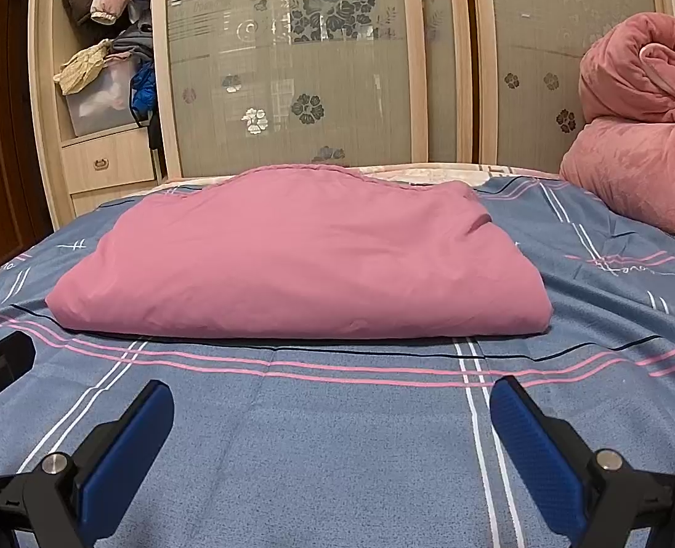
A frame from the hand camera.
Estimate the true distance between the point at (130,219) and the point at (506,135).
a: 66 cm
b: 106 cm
b: 106 cm
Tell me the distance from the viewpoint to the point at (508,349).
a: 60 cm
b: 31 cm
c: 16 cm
b: 31 cm
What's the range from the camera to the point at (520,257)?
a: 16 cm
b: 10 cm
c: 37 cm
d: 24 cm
c: 37 cm
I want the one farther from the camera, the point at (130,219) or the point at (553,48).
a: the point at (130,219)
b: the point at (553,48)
b: the point at (553,48)
